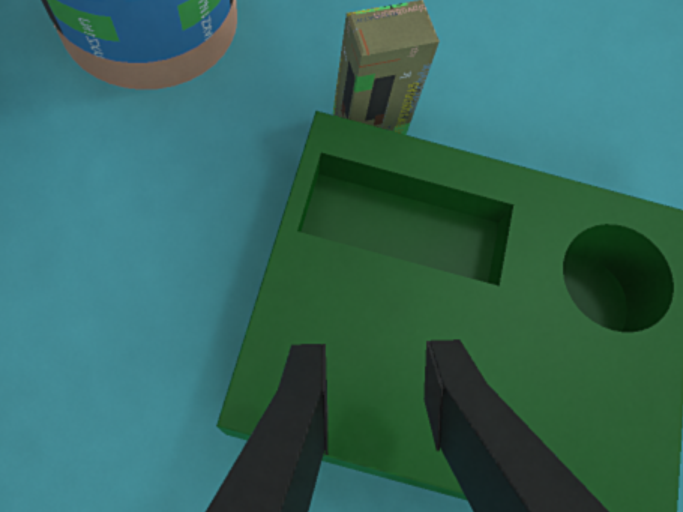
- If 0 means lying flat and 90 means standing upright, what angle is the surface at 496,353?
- Roughly 0°
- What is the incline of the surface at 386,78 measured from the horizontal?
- Roughly 90°
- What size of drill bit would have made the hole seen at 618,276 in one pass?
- Roughly 0.034 metres
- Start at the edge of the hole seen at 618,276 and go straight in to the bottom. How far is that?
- Roughly 0.026 metres
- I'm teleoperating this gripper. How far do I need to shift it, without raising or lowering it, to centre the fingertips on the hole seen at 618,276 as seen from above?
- Roughly 0.083 metres
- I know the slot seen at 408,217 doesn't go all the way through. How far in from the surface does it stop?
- Roughly 0.014 metres
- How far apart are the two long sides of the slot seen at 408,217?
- Roughly 0.027 metres
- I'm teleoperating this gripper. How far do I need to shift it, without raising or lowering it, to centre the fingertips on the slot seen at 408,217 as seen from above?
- Roughly 0.052 metres
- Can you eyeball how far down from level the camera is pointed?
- Roughly 69°
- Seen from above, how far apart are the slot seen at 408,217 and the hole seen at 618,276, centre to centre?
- Roughly 0.064 metres
